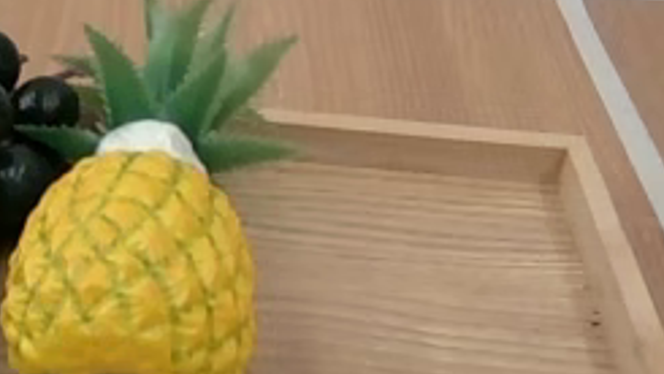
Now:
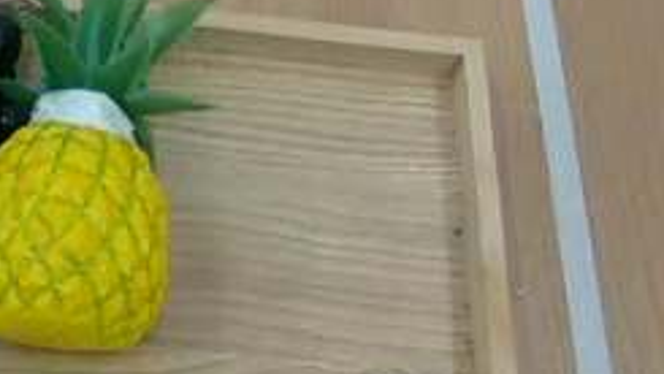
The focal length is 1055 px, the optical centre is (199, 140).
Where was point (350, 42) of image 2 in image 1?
[439, 138]
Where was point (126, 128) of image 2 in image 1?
[199, 166]
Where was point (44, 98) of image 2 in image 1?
[106, 140]
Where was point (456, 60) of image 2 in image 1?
[560, 157]
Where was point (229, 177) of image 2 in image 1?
[315, 271]
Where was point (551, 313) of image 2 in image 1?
out of view
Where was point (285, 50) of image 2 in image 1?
[367, 153]
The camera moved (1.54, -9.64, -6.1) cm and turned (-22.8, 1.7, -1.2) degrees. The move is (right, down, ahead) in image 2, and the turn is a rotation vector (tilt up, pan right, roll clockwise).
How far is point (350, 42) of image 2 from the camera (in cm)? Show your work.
Same point in image 1: (439, 138)
Lens distortion: small
With the camera's turn undone = (439, 138) rotated by (22.8, -1.7, 1.2) degrees = (429, -299)
Shift in y = -299 - 42 = -341 px
Pixels from centre = -299 - 140 = -439 px
Depth = (focal length * move down - pixels from centre * move ahead) / shift = (1055 * (-9.64) - (-439) * (-6.1)) / (-341) = (-10170.2 - 2677.9) / (-341) = -12848.1 / (-341) = 37.7 cm
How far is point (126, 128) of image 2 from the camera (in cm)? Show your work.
Same point in image 1: (199, 166)
Lens distortion: small
With the camera's turn undone = (199, 166) rotated by (22.8, -1.7, 1.2) degrees = (170, -274)
Shift in y = -274 - 128 = -402 px
Pixels from centre = -274 - 140 = -414 px
Depth = (focal length * move down - pixels from centre * move ahead) / shift = (1055 * (-9.64) - (-414) * (-6.1)) / (-402) = (-10170.2 - 2525.4) / (-402) = -12695.6 / (-402) = 31.6 cm
